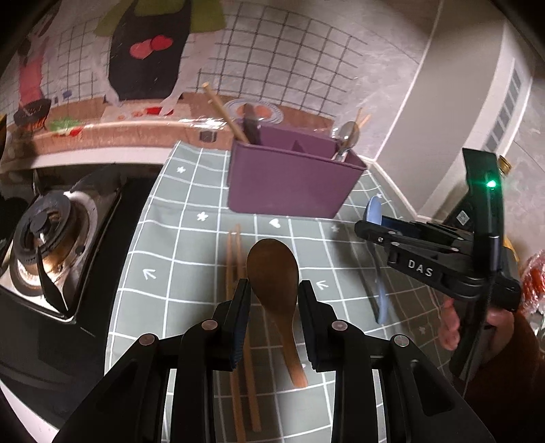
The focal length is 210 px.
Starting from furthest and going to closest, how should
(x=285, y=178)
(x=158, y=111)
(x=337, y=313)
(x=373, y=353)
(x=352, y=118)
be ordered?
(x=352, y=118) > (x=158, y=111) > (x=285, y=178) > (x=337, y=313) > (x=373, y=353)

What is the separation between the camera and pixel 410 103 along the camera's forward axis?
1.088 feet

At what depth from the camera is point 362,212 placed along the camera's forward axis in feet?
1.258

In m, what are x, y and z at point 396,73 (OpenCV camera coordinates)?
(0.264, -0.336, 0.294)

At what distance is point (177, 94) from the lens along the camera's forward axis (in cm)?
30.1

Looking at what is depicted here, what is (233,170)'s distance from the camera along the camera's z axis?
0.249 metres

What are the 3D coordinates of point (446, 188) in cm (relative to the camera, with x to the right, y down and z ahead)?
(32.8, -8.1, 29.3)

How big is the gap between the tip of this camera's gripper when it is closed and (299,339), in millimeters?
100

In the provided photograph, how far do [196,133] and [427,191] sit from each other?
1.512 ft

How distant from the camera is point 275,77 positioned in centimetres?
30.8

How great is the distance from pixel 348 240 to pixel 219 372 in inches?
10.20

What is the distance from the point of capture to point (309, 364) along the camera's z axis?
17.4cm

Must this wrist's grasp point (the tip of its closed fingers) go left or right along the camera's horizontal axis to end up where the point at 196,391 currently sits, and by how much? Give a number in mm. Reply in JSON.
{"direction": "left", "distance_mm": 22}

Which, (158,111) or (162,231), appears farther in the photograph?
(158,111)

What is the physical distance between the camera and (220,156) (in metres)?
0.381

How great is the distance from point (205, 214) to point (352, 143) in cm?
25.0

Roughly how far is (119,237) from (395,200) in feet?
1.590

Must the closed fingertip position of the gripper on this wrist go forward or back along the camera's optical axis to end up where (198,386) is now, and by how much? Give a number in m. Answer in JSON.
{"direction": "back", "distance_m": 0.084}

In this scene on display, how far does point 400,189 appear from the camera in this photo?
0.387m

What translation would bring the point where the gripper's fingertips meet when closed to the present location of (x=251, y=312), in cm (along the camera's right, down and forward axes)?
(-2.2, 4.8, 7.0)

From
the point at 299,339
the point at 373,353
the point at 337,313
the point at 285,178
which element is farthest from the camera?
the point at 285,178

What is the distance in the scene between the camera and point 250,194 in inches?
10.62

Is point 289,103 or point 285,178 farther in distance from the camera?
point 289,103

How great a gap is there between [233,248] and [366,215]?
0.517 feet

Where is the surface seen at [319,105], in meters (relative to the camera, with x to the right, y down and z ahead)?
(0.092, -0.249, 0.359)

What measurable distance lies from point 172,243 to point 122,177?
0.173 meters
